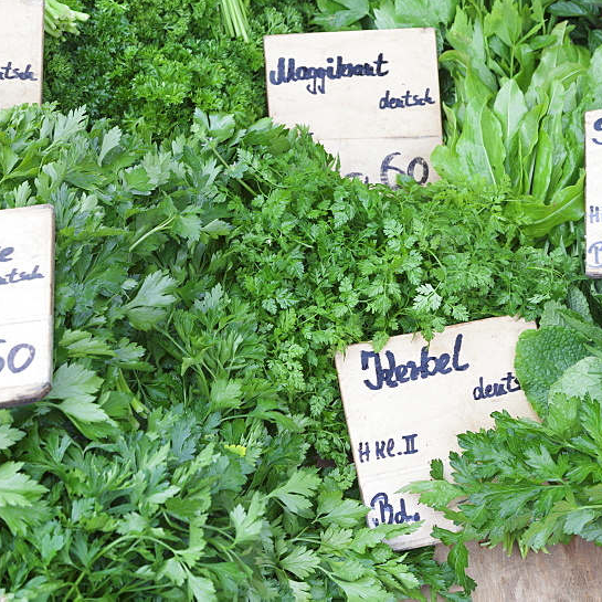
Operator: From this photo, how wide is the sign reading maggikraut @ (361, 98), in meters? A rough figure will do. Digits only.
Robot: 0.11
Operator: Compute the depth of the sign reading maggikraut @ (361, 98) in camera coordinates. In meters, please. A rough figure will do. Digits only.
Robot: 0.77
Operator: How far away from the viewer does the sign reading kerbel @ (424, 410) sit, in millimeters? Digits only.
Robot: 652
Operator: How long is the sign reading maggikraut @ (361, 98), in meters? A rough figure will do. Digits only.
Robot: 0.16
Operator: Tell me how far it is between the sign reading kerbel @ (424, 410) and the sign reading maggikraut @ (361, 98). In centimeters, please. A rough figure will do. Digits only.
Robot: 26
